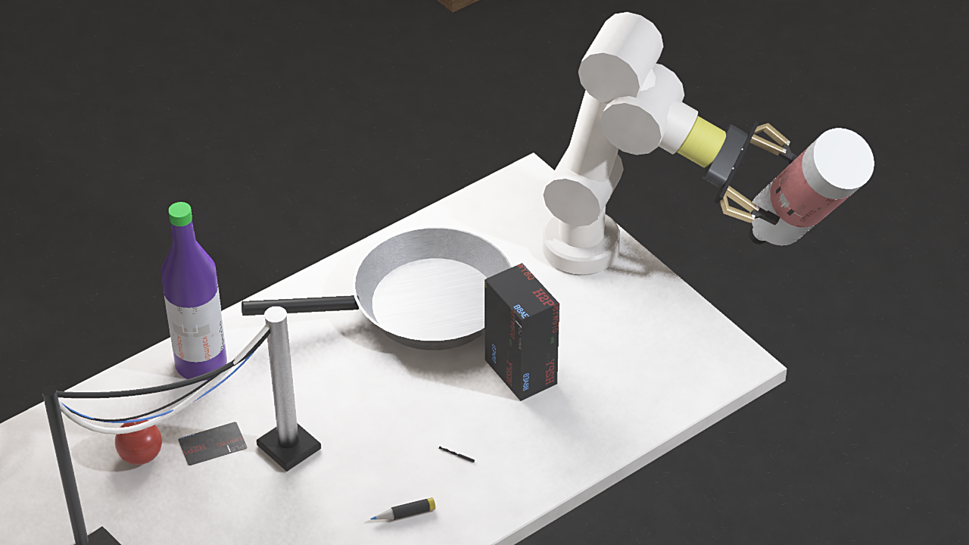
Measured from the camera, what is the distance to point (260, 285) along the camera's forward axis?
4.41 m

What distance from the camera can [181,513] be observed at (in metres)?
2.90

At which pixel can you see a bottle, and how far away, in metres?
(813, 186), 2.902 metres

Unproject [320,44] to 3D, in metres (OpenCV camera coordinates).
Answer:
(-0.382, -0.531, 4.974)

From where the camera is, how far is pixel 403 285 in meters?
3.21

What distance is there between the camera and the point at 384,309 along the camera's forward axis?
10.419ft

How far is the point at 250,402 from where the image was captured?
3.05 m

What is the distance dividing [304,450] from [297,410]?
9.1 cm

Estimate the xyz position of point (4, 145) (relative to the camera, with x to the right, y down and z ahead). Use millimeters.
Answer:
(-1060, -280, 4721)

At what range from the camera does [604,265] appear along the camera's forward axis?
3228mm

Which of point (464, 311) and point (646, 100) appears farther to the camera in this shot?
point (464, 311)

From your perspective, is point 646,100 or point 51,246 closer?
point 646,100

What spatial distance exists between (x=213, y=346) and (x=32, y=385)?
1.27 metres

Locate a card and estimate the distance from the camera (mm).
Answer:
(212, 443), 2992 mm

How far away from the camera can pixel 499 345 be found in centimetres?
303.6

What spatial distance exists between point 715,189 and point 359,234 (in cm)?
77.3

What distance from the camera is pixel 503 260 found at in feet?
10.48

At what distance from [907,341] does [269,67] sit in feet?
5.26
